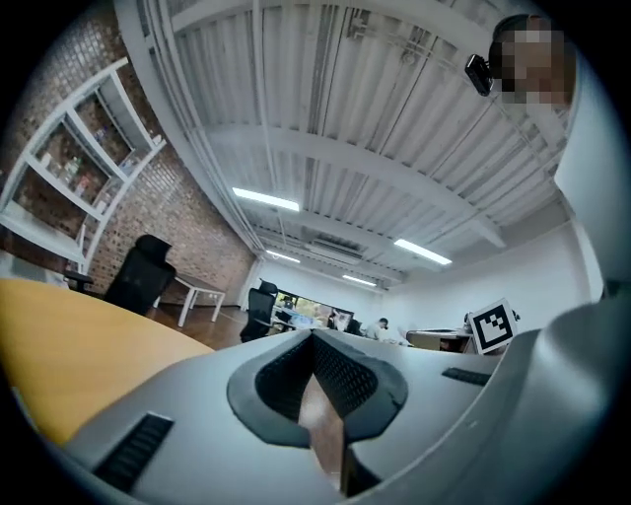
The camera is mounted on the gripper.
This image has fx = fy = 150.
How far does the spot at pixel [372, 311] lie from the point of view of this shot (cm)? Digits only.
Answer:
525.8
